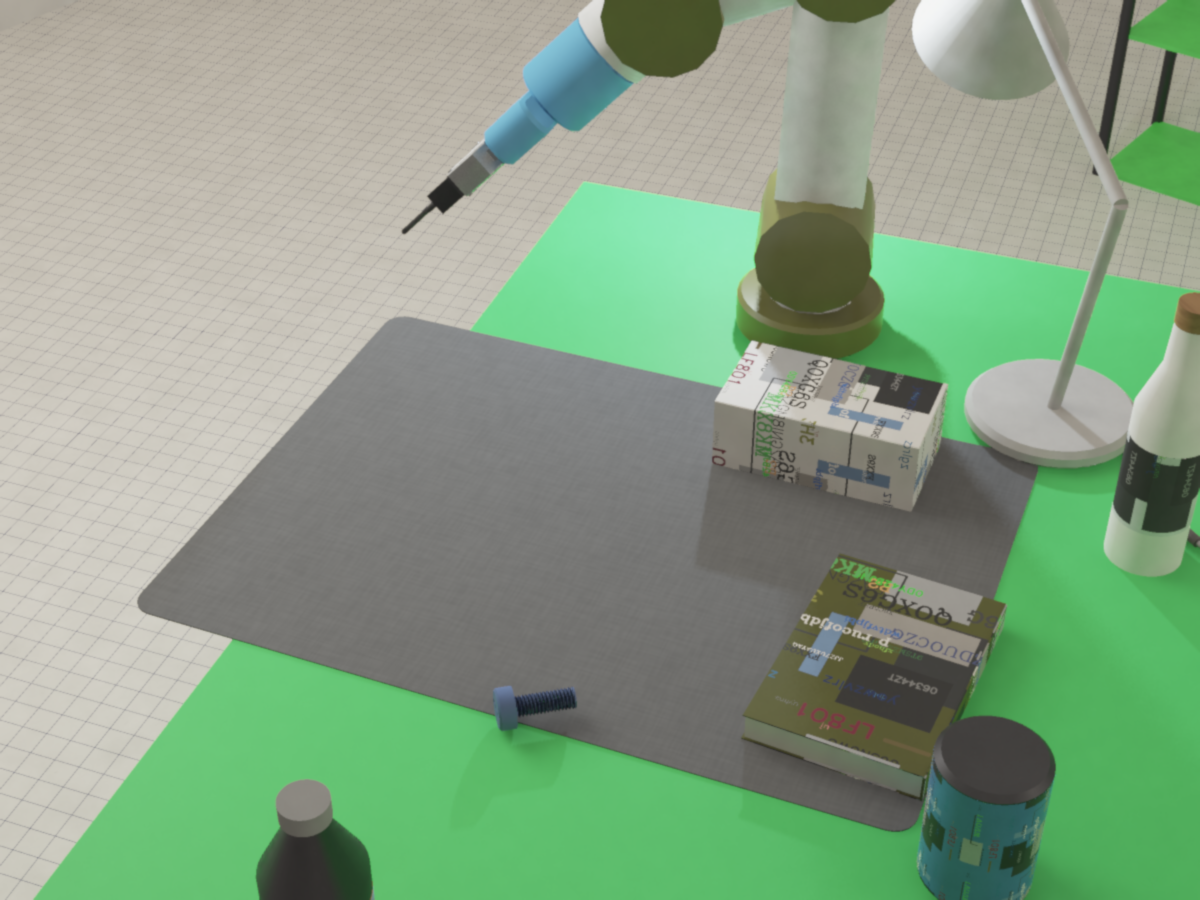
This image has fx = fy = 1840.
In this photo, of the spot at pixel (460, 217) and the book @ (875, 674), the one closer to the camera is the book @ (875, 674).
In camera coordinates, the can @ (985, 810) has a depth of 1.10 m.
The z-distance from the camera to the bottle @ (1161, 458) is 1.36 m.
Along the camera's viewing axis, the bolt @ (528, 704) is 1.28 m out.
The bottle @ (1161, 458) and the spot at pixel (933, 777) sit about 0.37 m from each other.
